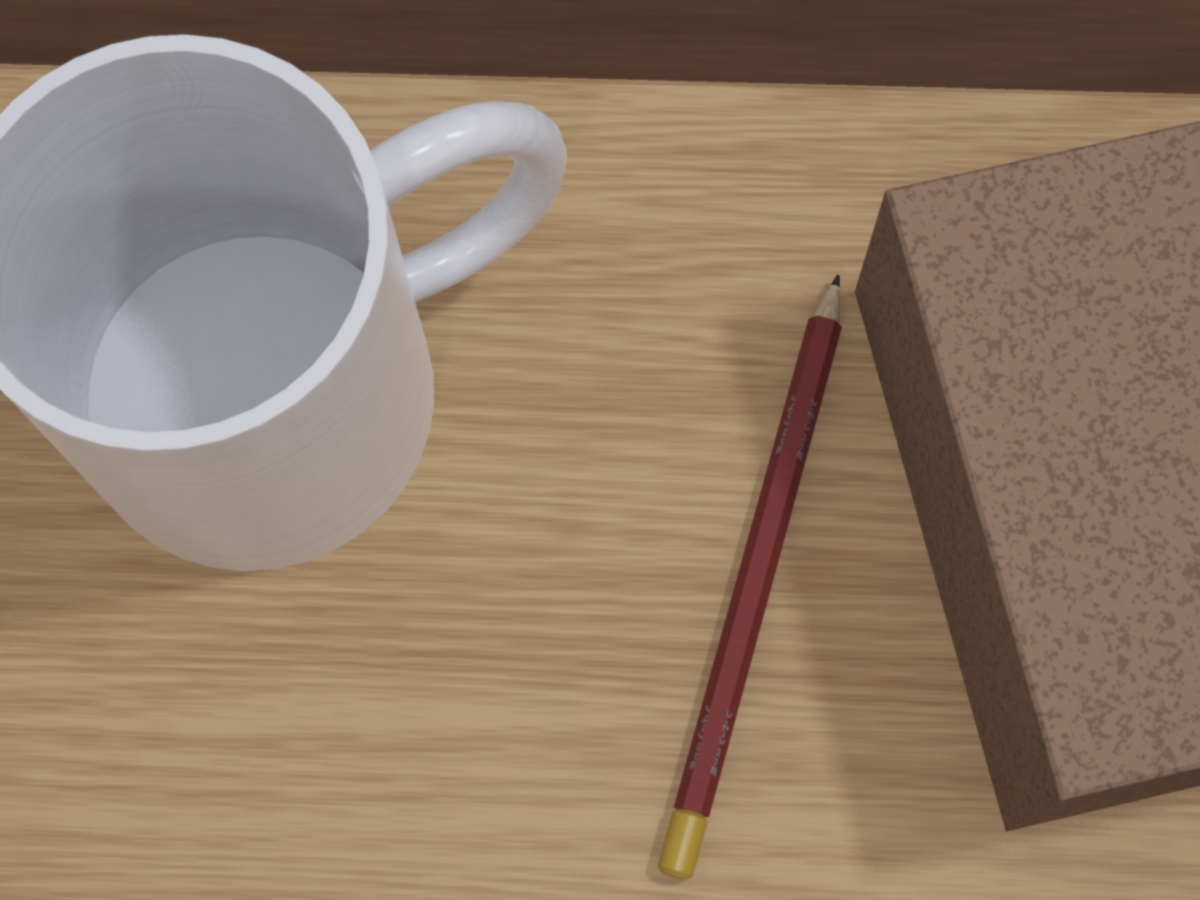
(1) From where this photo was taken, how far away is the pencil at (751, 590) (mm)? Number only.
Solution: 424
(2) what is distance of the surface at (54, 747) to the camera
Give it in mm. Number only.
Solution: 424
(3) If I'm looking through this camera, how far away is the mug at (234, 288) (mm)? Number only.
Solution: 446
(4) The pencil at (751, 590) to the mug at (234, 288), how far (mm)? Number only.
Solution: 125
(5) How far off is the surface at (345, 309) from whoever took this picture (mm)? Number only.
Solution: 444
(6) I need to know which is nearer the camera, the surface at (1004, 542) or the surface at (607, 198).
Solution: surface at (1004, 542)
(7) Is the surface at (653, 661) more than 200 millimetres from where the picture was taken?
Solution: Yes
